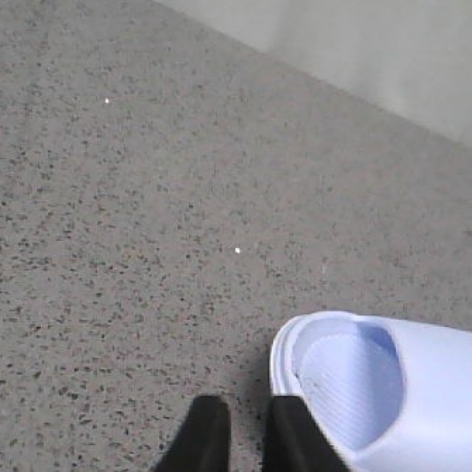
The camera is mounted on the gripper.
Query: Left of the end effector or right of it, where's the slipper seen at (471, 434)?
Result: Right.
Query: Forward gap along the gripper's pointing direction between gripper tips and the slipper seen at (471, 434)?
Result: 4.6 in.
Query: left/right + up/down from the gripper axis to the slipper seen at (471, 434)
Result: 3.2 in right / 3.2 in down.
